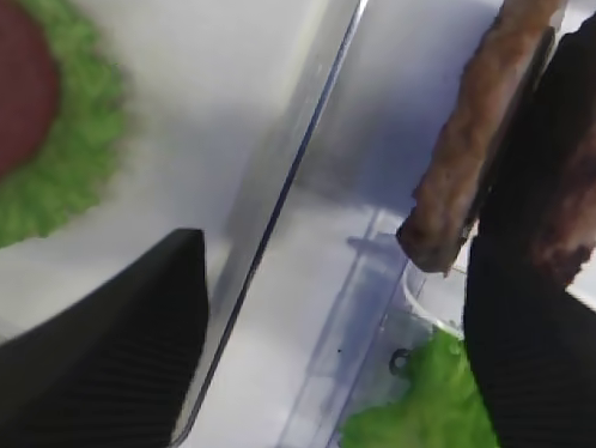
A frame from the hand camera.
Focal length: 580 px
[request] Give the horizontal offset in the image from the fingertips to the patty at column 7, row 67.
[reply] 12.1cm to the left
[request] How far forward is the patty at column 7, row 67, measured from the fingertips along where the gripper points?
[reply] 10.5cm
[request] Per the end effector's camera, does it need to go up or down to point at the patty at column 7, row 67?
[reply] Up
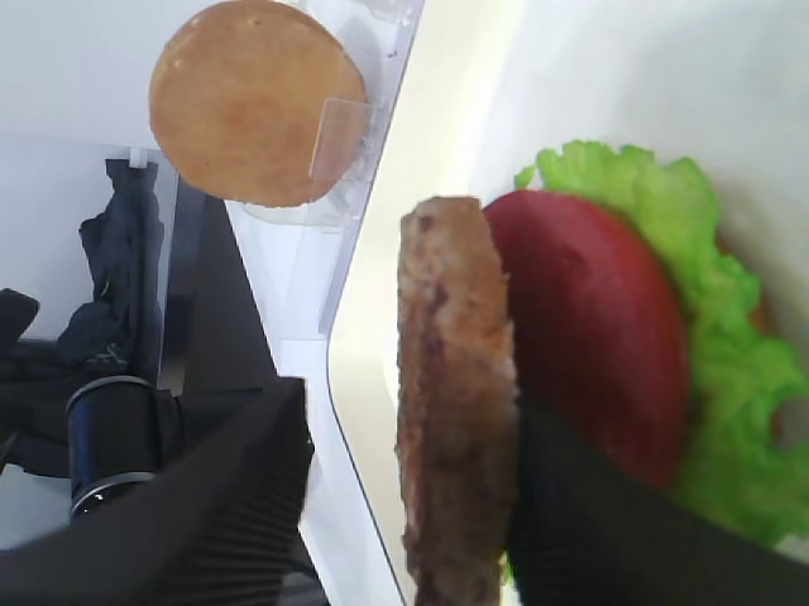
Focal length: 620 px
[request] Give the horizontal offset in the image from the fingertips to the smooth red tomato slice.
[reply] 3.9cm to the right
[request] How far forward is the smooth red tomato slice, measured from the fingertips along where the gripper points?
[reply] 0.7cm
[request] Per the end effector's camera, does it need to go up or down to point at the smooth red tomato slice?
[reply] Up
